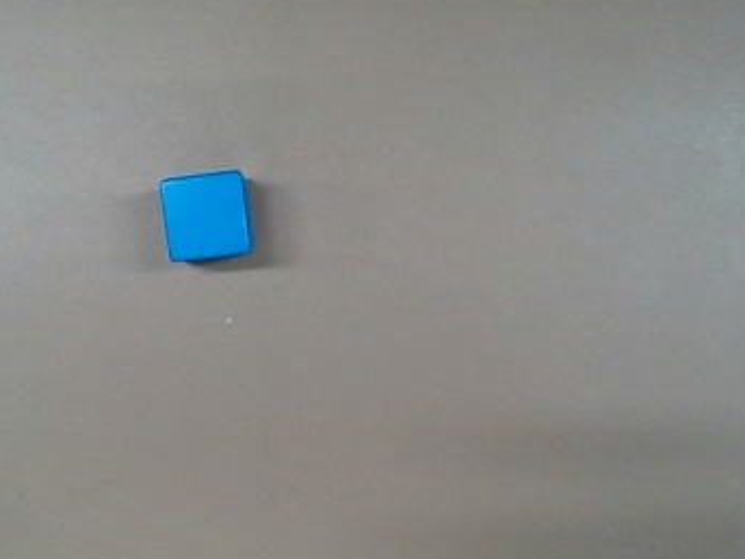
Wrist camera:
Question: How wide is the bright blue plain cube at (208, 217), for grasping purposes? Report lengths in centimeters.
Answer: Around 4.9 cm.

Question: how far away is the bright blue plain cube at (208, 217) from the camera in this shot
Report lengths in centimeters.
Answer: Around 49.9 cm.

